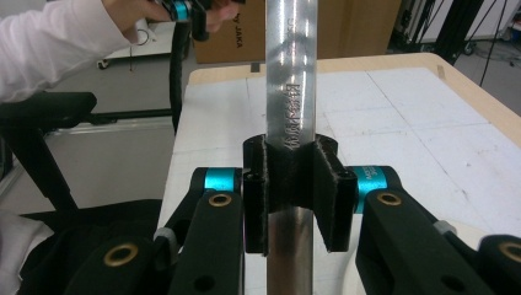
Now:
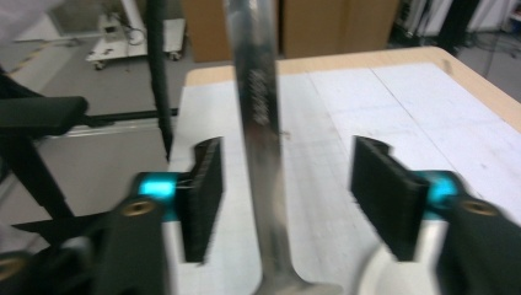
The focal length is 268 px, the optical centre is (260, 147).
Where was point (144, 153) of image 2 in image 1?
[145, 151]
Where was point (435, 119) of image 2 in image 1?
[426, 121]
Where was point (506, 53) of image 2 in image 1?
[506, 61]
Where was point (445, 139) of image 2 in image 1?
[434, 139]
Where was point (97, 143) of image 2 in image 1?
[99, 140]
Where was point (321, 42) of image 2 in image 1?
[322, 46]
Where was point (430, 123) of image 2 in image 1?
[421, 124]
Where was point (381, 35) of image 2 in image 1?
[381, 41]
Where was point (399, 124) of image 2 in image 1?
[392, 125]
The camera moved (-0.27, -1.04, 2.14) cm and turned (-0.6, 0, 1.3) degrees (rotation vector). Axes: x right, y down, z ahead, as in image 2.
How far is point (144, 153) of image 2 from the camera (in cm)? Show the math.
Same point in image 1: (145, 151)
Lens distortion: small
With the camera's turn undone = (145, 151) rotated by (0.6, 0, -1.3) degrees = (145, 151)
Disparity in y = 151 - 153 = -2 px, too small to triangulate
Estimated depth ≈ 138.5 cm
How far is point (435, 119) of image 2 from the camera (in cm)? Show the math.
Same point in image 1: (426, 121)
Lens distortion: small
With the camera's turn undone = (426, 121) rotated by (0.6, 0, -1.3) degrees = (426, 114)
Disparity in x = 426 - 435 = -9 px, too small to triangulate
Estimated depth ≈ 41.9 cm
